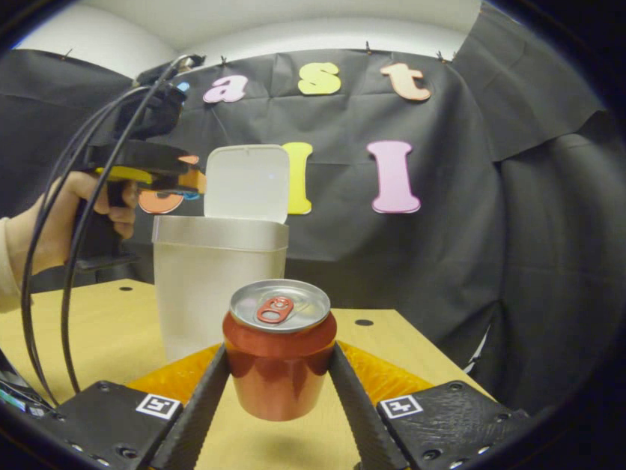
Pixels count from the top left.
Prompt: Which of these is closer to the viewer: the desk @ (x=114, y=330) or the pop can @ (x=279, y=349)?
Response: the pop can

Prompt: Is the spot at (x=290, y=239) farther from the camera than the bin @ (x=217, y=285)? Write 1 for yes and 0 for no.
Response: 1

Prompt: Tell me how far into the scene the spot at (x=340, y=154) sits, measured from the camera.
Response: 82.2cm

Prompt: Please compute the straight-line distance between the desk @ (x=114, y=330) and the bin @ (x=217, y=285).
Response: 38.2cm

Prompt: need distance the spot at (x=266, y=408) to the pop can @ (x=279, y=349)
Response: 6.5cm

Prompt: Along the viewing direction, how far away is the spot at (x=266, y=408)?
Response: 11.0cm

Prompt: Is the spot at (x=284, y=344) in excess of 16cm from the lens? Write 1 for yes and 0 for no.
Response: 0

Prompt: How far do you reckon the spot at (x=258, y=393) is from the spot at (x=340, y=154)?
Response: 84.6cm

